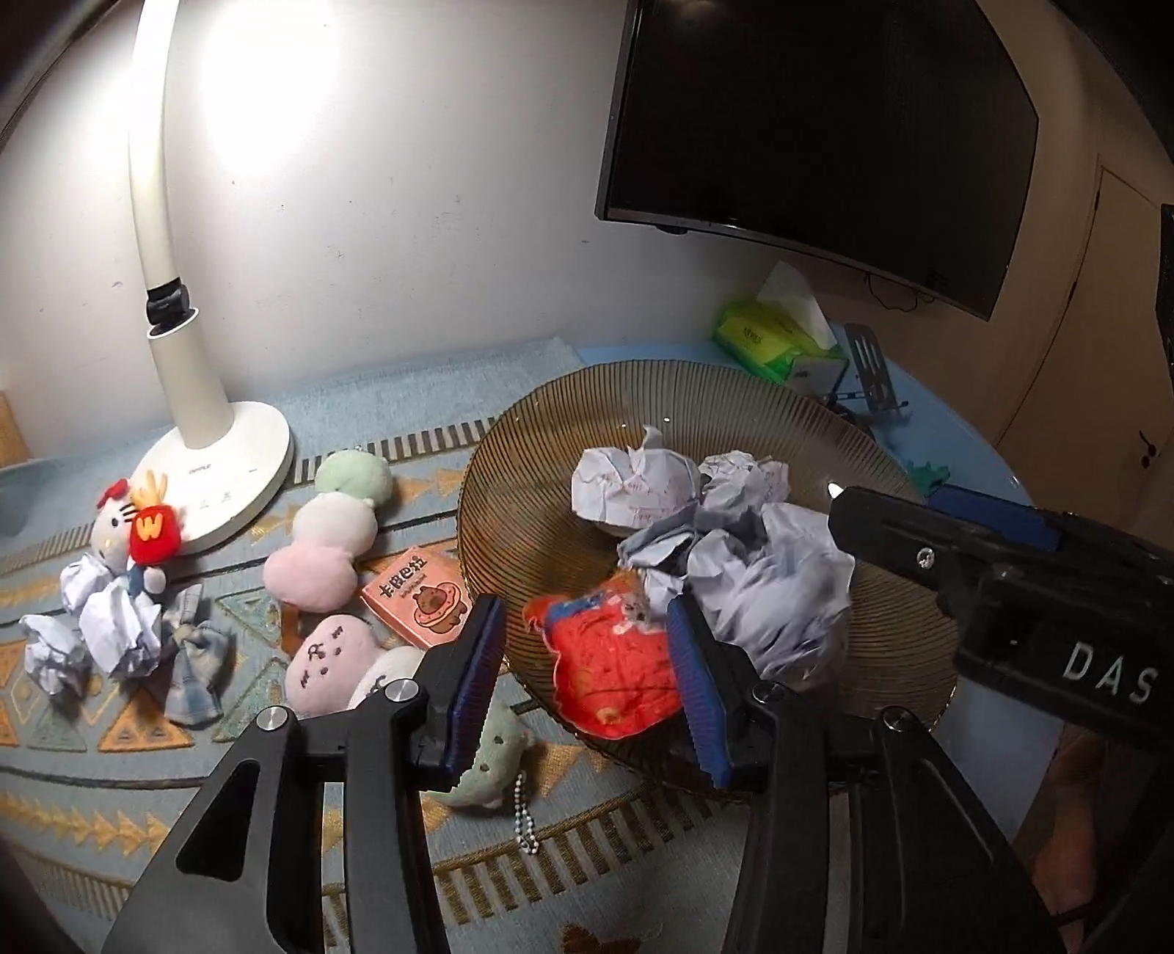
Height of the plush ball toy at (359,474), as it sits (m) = 0.030
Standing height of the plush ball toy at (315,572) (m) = 0.029
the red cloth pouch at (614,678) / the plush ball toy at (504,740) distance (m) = 0.052
